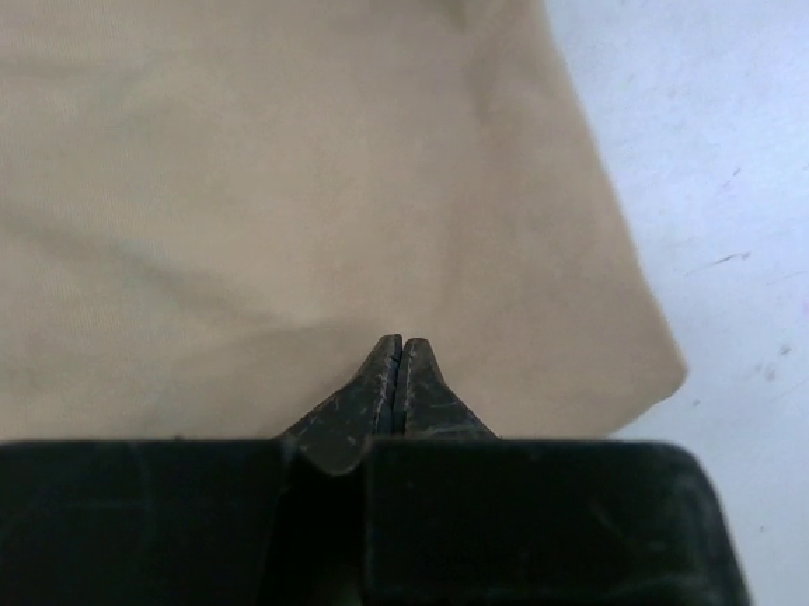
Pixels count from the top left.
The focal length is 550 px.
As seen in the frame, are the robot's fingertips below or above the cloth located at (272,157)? Below
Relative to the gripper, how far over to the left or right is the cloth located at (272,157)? Left by 4.4 cm
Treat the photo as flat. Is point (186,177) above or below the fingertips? Above
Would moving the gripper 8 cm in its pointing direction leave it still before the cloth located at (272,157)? No
